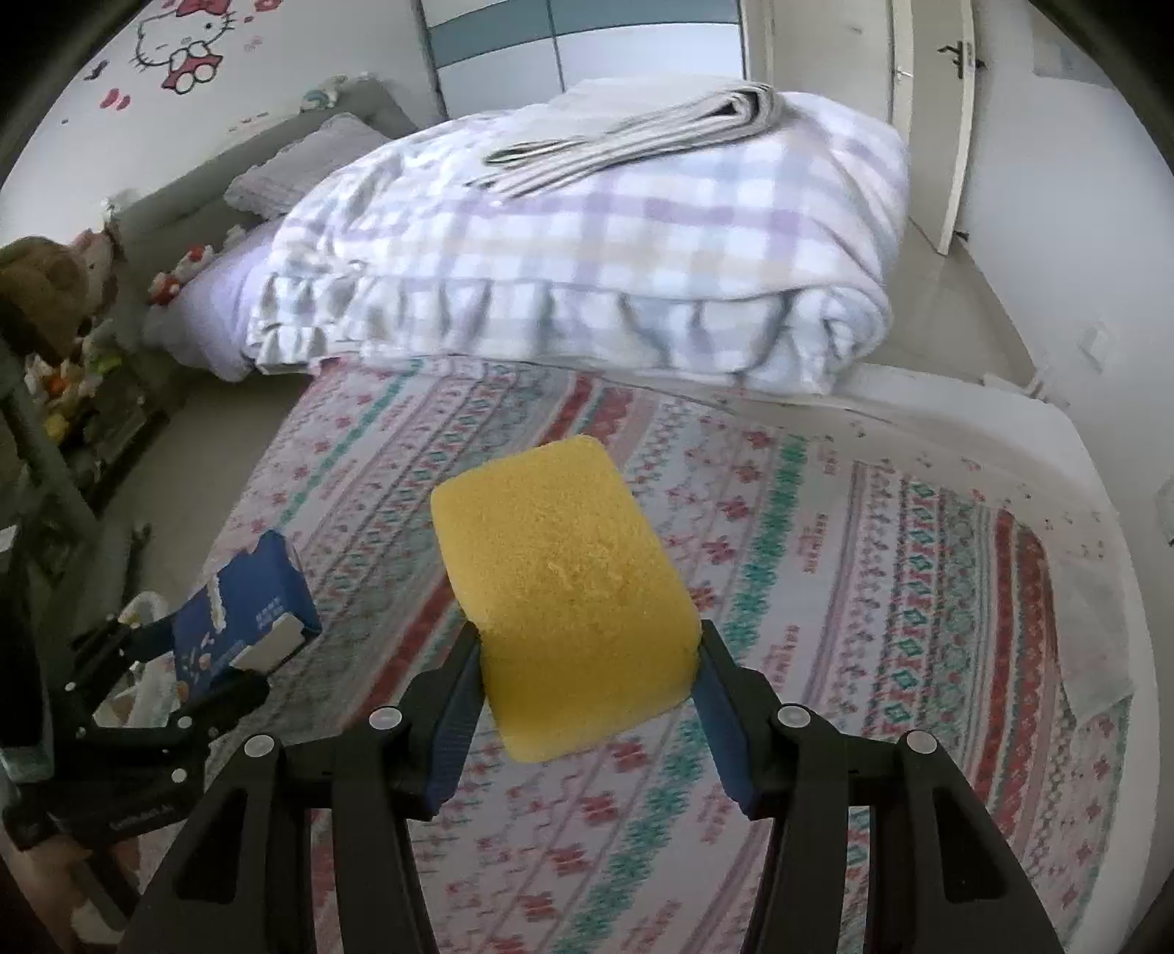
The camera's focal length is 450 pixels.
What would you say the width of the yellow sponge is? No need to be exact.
5 cm.
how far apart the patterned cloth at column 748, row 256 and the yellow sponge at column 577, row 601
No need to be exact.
20 cm.
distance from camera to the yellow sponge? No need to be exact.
11 cm.
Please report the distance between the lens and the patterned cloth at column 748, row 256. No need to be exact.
20 cm.
